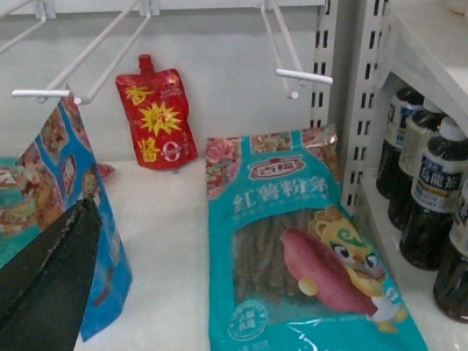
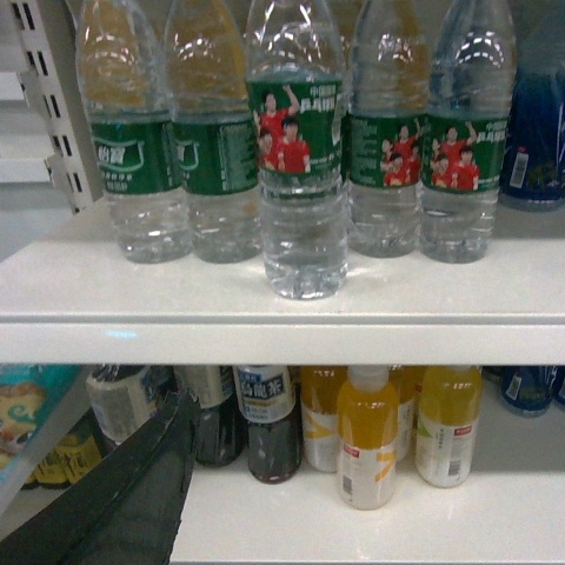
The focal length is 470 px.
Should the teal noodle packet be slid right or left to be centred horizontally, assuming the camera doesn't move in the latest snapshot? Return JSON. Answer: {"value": "right"}
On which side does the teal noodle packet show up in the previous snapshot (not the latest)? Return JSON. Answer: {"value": "right"}
